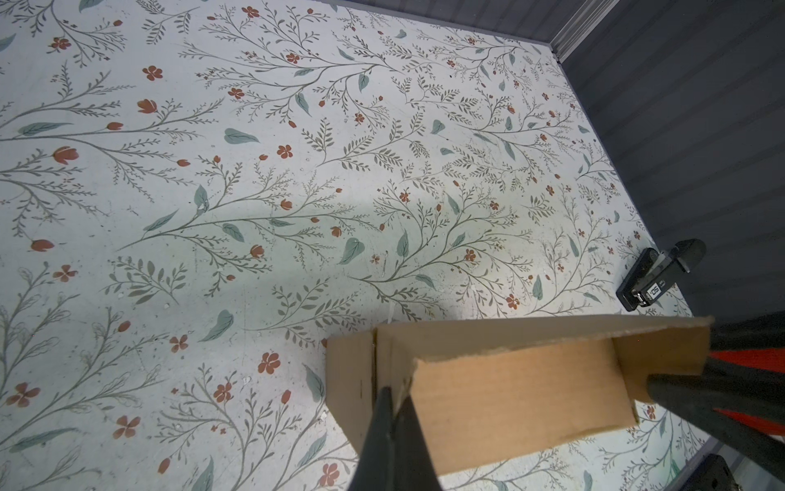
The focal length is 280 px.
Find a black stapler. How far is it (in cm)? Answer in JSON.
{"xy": [658, 270], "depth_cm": 41.1}
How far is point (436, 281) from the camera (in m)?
0.310
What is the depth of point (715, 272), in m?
0.488
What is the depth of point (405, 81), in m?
0.402
